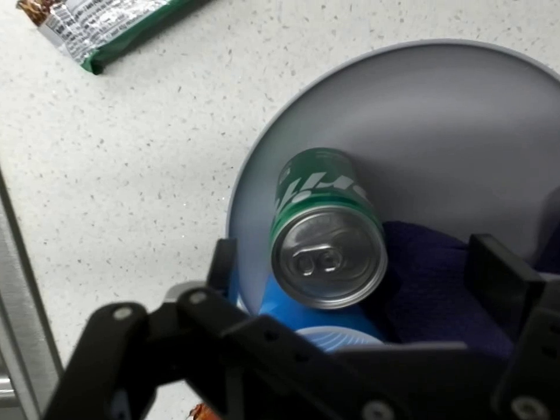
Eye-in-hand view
Could you estimate how far point column 132, row 285 is from the camera?
A. 720 millimeters B. 150 millimeters C. 328 millimeters D. 68 millimeters

C

Is point column 69, row 267 or is point column 311, row 42 the farther one from the camera?
A. point column 69, row 267 B. point column 311, row 42

A

Point column 116, row 61 — depth?
A. 268 millimeters B. 164 millimeters C. 440 millimeters D. 721 millimeters

A

what depth is point column 14, row 127 at
A. 284 millimeters B. 484 millimeters

A

How far away from the viewer does point column 328, row 27 sit?
A. 164 millimeters B. 417 millimeters C. 262 millimeters

C

